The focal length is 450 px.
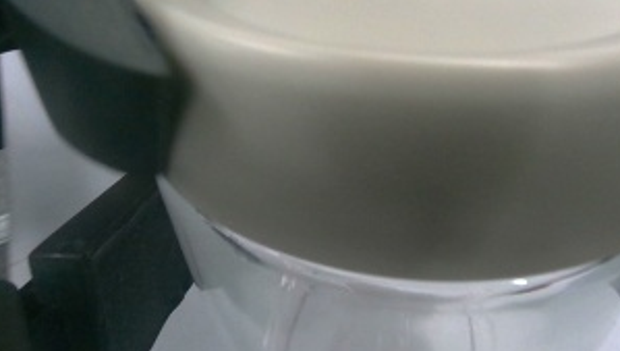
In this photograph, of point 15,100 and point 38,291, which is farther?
point 15,100

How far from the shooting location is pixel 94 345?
0.069 metres

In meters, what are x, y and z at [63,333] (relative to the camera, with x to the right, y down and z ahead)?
(-0.034, 0.022, 0.068)

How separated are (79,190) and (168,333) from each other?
0.125 m

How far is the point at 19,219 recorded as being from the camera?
278 millimetres

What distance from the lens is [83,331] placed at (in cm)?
6.8

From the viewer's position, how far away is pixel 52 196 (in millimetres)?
289

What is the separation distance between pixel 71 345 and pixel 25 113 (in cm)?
34.6

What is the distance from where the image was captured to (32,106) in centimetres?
36.3

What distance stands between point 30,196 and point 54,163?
0.029 meters

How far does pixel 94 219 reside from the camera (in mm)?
70

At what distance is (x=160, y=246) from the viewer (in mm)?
78

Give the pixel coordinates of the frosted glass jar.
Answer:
(415, 335)

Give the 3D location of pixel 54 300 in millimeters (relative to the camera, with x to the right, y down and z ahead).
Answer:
(-34, 17, 66)

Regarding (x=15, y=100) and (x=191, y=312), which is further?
(x=15, y=100)

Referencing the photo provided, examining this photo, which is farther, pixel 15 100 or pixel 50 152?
pixel 15 100

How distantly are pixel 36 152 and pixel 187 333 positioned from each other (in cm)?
19.0

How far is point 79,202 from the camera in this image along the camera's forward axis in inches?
11.08
